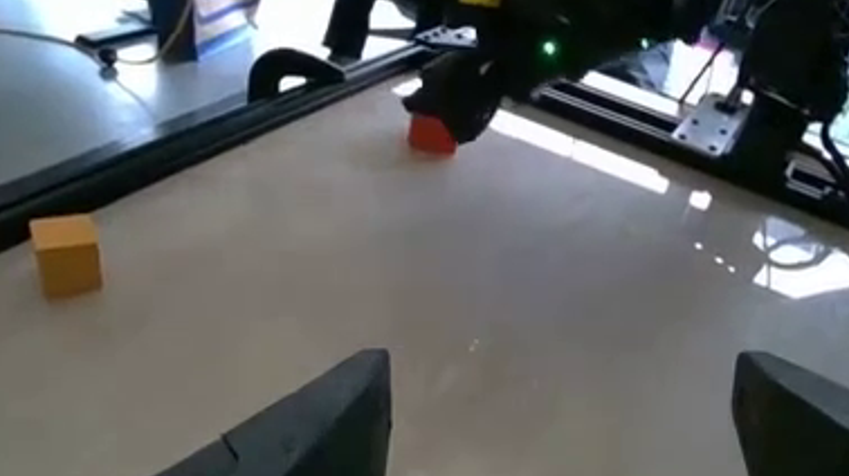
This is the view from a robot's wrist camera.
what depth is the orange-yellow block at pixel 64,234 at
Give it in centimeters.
38.6 cm
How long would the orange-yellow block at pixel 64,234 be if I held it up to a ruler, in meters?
0.041 m
